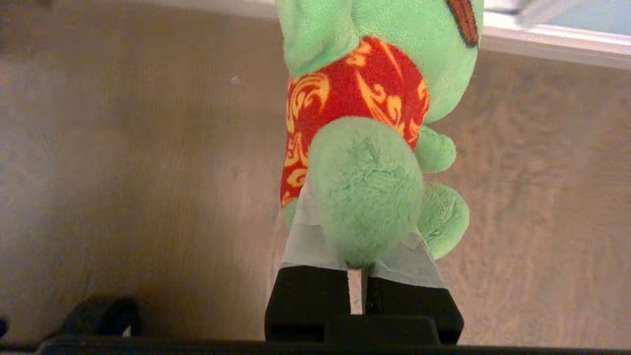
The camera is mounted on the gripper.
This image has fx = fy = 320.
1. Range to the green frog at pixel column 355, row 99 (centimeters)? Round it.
About 10 cm.
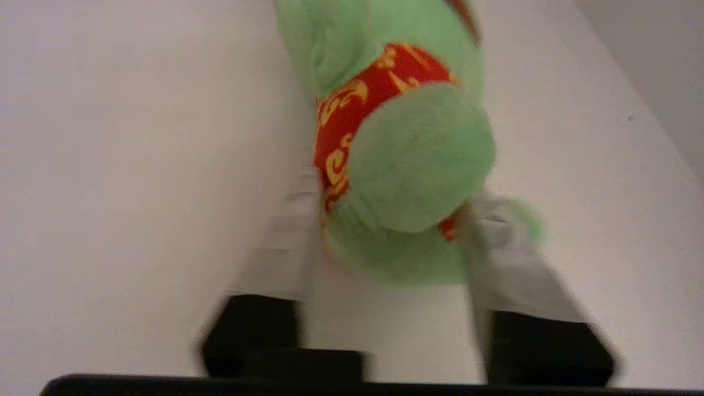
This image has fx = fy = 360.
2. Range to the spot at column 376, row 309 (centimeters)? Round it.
About 16 cm.
